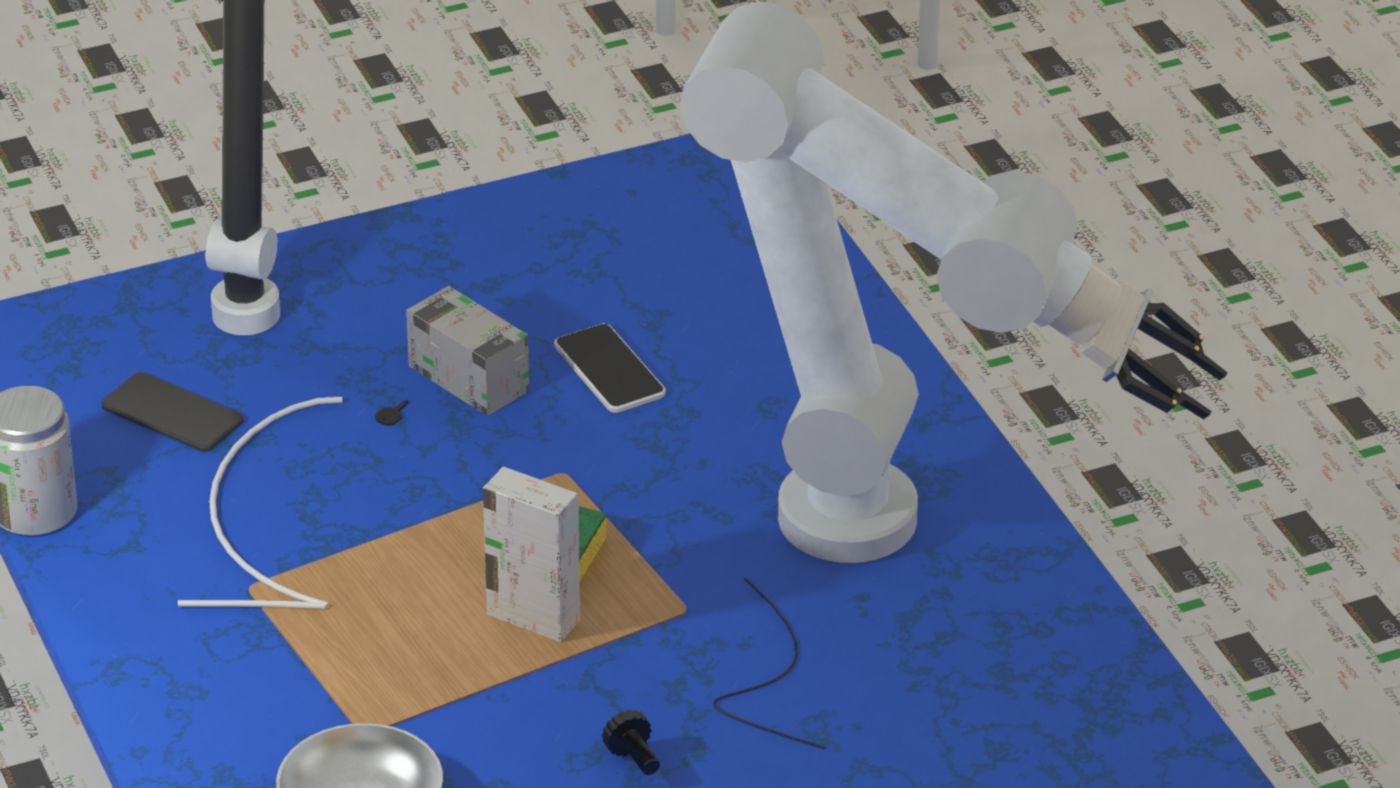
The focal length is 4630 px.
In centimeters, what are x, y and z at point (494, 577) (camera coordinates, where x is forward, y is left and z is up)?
(463.0, 20.6, -18.4)

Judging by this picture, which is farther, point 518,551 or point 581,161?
point 581,161

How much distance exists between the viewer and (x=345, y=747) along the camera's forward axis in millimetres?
4484

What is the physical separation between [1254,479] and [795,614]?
1.293 meters

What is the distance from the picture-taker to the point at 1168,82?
6.513m

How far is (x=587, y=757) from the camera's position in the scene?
450.4cm

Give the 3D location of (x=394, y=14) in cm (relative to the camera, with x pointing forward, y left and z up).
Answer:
(664.3, 43.8, 54.5)

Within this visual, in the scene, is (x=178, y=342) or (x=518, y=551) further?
(x=178, y=342)

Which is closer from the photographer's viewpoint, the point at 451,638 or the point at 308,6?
the point at 451,638

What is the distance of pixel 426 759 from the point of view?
4.459 metres

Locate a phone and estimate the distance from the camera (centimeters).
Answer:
(172, 411), 491.8 centimeters

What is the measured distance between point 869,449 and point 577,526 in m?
0.308

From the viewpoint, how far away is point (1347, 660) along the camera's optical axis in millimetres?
5543

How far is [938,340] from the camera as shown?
6.039 m

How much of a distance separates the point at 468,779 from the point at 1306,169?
225.1cm

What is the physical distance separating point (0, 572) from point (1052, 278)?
1.732 m

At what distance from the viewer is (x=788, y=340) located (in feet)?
15.194

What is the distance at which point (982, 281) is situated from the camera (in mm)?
4450
